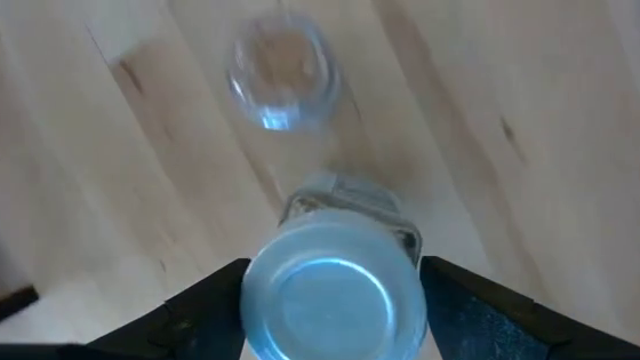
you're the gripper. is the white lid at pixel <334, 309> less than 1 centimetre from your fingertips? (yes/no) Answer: no
